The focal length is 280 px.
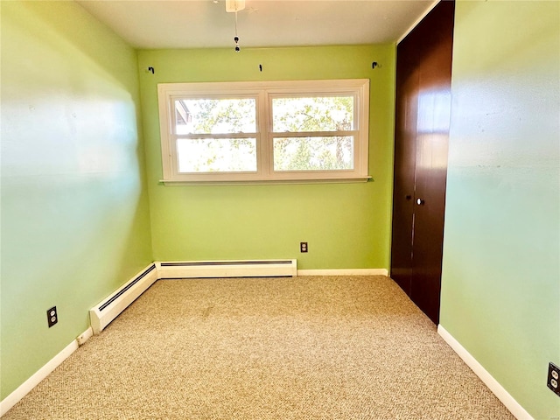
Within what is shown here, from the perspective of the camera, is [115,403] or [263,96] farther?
[263,96]

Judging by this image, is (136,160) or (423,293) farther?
(136,160)

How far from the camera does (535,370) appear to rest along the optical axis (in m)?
1.28

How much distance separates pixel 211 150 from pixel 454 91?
2243 mm

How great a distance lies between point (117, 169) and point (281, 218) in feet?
5.40

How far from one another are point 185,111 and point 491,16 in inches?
103

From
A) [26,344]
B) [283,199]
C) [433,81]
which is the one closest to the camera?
[26,344]

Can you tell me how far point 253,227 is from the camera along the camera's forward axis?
316cm

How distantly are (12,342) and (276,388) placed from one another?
4.67ft

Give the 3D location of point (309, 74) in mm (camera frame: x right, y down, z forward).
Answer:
(300, -1385, 2914)

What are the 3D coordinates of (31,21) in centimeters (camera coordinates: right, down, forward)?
(-144, -109, 164)

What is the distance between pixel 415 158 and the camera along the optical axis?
2.46 m

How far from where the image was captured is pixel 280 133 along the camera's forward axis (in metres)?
3.00

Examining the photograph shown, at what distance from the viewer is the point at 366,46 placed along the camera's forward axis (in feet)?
9.42

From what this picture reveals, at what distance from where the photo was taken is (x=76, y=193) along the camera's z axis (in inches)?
78.2

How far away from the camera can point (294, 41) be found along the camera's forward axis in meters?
2.74

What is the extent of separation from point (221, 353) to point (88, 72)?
2278mm

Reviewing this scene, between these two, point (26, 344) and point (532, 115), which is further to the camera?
point (26, 344)

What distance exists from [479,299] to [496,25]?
1.48 metres

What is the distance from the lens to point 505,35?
4.66 ft

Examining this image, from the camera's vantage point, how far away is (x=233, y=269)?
3150mm

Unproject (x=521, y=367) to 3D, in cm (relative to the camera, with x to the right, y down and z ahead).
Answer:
(115, 75, 135)

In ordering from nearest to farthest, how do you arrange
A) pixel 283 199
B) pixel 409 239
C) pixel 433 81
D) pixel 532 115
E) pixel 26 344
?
pixel 532 115
pixel 26 344
pixel 433 81
pixel 409 239
pixel 283 199
